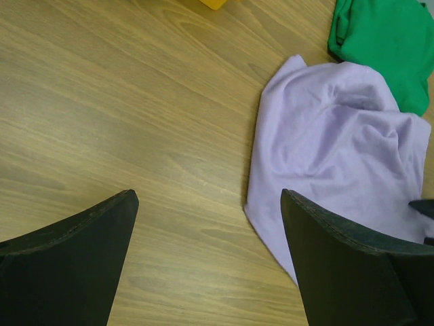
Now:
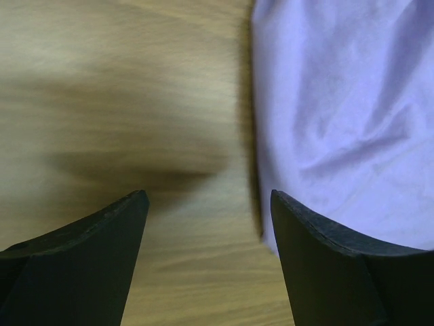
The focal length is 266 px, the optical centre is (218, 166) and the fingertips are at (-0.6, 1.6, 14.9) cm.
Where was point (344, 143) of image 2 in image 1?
[297, 171]
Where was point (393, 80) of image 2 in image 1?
[324, 146]
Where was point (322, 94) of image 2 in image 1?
[287, 135]
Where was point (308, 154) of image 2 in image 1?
[278, 166]
